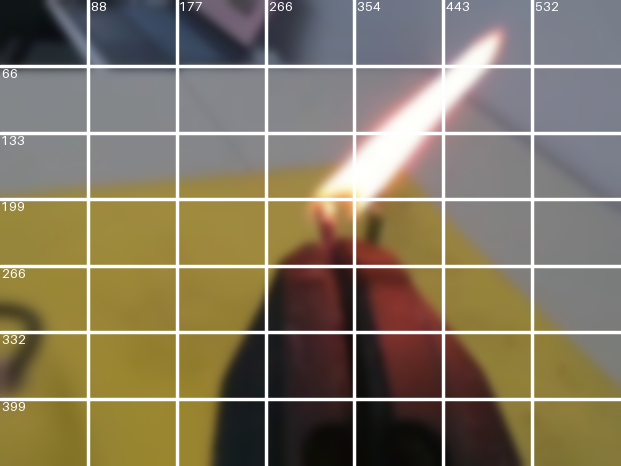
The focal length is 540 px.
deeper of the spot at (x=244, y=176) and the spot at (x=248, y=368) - the spot at (x=244, y=176)
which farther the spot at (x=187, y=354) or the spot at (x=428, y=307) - the spot at (x=187, y=354)
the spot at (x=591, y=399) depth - 0.350 meters
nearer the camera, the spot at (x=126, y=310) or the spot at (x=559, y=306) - the spot at (x=126, y=310)
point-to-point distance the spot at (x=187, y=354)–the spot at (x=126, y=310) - 0.043 meters
